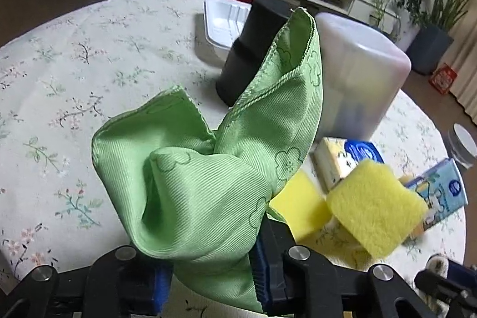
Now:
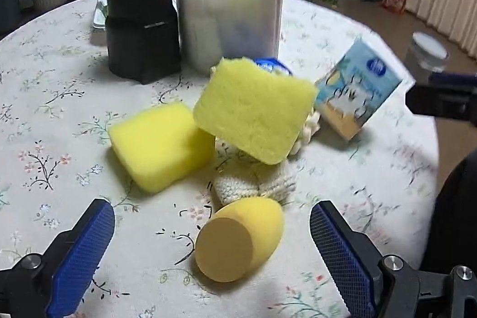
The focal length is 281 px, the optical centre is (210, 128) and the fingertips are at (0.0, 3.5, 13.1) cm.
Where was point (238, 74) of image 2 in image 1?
[378, 178]
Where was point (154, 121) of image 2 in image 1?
[287, 189]
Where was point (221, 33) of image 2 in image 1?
[342, 109]
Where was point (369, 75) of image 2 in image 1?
[448, 192]
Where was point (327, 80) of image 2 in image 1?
[417, 186]
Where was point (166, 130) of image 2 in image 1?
[296, 201]
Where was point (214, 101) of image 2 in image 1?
[353, 195]
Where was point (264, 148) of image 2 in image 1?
[377, 245]
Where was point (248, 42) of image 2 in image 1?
[358, 124]
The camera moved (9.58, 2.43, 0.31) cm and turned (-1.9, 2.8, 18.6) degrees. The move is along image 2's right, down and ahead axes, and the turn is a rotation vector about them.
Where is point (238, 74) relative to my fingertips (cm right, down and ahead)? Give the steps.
In image 1: (378, 178)
Lens distortion: too large to triangulate
Estimated depth ~ 17.2 cm
Right of the camera = (x - centre x) * depth / focal length = (238 - 210) * 17.2 / 281 = 1.7 cm
Down from the camera = (y - centre y) * depth / focal length = (74 - 128) * 17.2 / 281 = -3.3 cm
From the fingertips = (right, down, depth) - fingertips = (1.7, -3.3, 17.2) - (0.0, 3.5, 13.1) = (1.7, -6.8, 4.1) cm
Between the fingers? no
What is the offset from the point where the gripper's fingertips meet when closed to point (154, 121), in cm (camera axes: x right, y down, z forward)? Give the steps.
In image 1: (287, 189)
Lens distortion: small
Corrected for the turn = (287, 189) rotated by (1.9, -2.8, -18.6) degrees = (286, 154)
Shift in x = 286 - 154 = 132 px
Pixels from centre = 286 - 210 = 76 px
Depth = (focal length * move right - pixels from centre * move ahead) / shift = (281 * 9.58 - 76 * 0.31) / 132 = (2691.98 - 23.56) / 132 = 2668.42 / 132 = 20.2 cm
Right of the camera = (x - centre x) * depth / focal length = (154 - 210) * 20.2 / 281 = -4.0 cm
Down from the camera = (y - centre y) * depth / focal length = (121 - 128) * 20.2 / 281 = -0.5 cm
From the fingertips = (right, down, depth) - fingertips = (-4.0, -0.5, 20.2) - (0.0, 3.5, 13.1) = (-4.0, -4.0, 7.1) cm
Between the fingers? no
